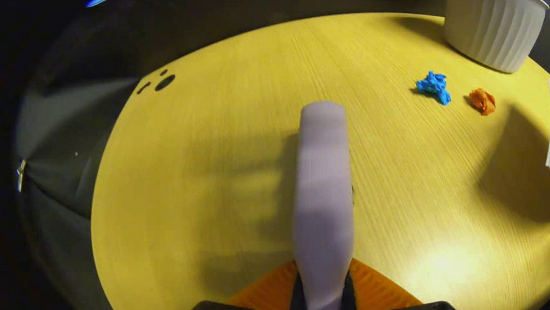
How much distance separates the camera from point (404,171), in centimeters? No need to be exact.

It's about 15 centimeters away.

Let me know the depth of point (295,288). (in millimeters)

About 93 millimeters from the camera.

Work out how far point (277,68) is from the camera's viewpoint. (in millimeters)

266 millimeters or so.

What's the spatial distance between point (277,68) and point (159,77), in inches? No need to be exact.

About 12 inches apart.

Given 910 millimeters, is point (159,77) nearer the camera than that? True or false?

true

